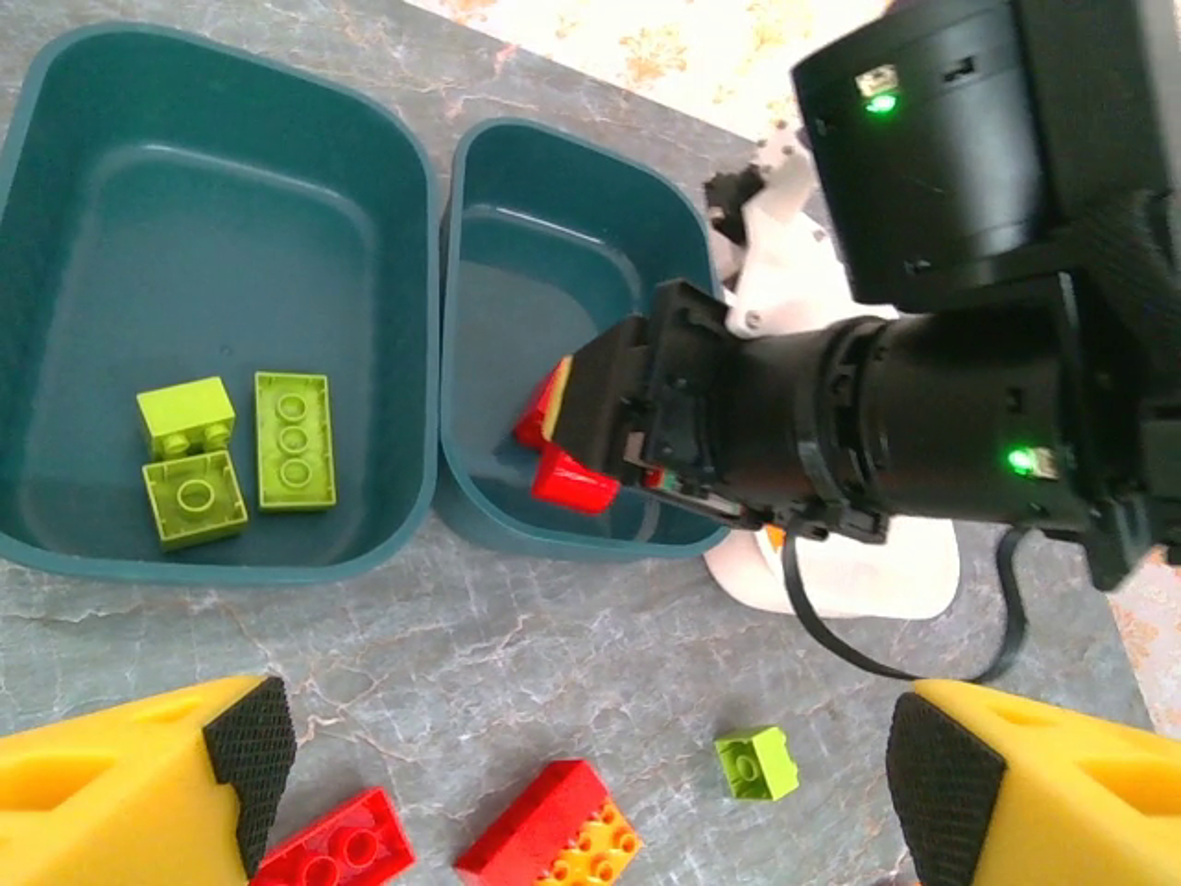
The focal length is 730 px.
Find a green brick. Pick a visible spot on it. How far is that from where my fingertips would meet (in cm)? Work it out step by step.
Where the fingertips would meet: pixel (590, 713), depth: about 9.4 cm
Green brick: pixel (194, 493), depth: about 29.4 cm
Ahead = object depth - fingertip depth = 29.4 - 9.4 = 20.0 cm
Right of the fingertips: about -15.9 cm
Down from the fingertips: about -1.5 cm
Distance = sqrt(ahead^2 + right^2 + down^2) = sqrt(20.0^2 + (-15.9)^2 + (-1.5)^2) = 25.6 cm
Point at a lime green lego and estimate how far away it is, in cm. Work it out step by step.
Pixel: (298, 475)
Edges: (257, 443), (331, 440)
Apparent span = sqrt((331 - 257)^2 + (443 - 440)^2) = 74 px
Actual span: about 3.1 cm
Depth = focal length * actual span / apparent span = 730 * 3.1 / 74 = 30.6 cm
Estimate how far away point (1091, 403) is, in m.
0.15
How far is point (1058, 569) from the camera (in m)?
0.61
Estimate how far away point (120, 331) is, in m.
0.32
